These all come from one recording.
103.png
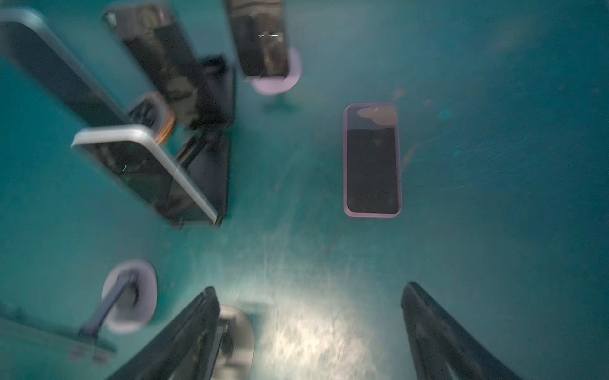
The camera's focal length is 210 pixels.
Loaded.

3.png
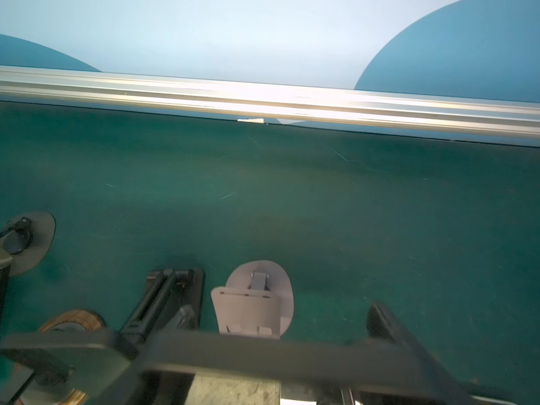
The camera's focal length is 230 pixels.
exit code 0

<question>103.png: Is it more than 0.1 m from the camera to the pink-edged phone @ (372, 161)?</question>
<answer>Yes.</answer>
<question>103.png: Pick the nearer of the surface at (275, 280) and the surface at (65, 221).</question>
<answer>The closer one is the surface at (275, 280).</answer>
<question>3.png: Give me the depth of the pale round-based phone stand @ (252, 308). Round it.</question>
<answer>0.20 m, roughly.</answer>
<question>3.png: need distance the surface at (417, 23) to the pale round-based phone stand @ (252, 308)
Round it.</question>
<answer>Just about 0.32 m.</answer>
